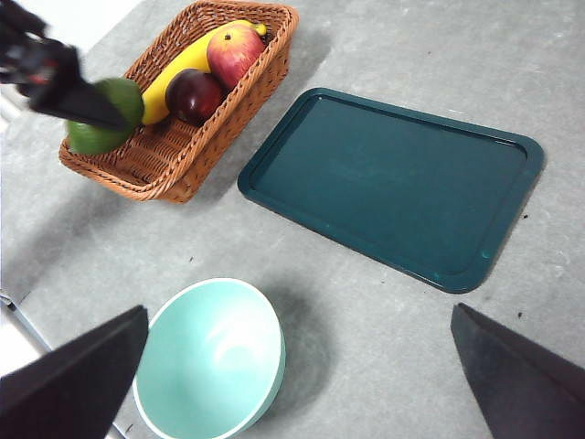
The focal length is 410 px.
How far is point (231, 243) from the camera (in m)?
0.419
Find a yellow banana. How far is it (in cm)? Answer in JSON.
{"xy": [186, 65], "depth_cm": 51.9}
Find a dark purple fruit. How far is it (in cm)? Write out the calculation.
Location: (192, 93)
Opposite edges: (182, 120), (205, 73)
Size in the image = sqrt((205 - 182)^2 + (120 - 73)^2) = 52 px
Actual size ≈ 6.0 cm
Distance from the camera = focal length * actual size / size in the image = 410 * 6.0 / 52 = 47.3 cm
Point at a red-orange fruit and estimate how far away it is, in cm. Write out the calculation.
Location: (234, 54)
Opposite edges: (213, 74), (253, 25)
Size in the image = sqrt((253 - 213)^2 + (74 - 25)^2) = 63 px
Actual size ≈ 7.7 cm
Distance from the camera = focal length * actual size / size in the image = 410 * 7.7 / 63 = 50.1 cm
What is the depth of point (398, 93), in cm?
45.4
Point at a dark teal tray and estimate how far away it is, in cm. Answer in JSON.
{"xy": [394, 187], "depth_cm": 39.1}
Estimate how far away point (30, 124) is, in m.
0.663
